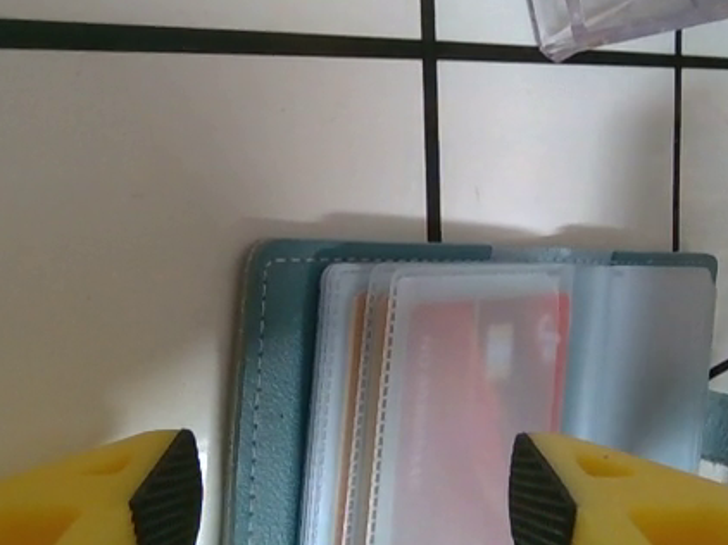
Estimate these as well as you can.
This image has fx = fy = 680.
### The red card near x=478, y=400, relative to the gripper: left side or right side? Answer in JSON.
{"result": "right"}

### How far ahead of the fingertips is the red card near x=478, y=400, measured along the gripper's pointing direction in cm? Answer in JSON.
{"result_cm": 3.5}

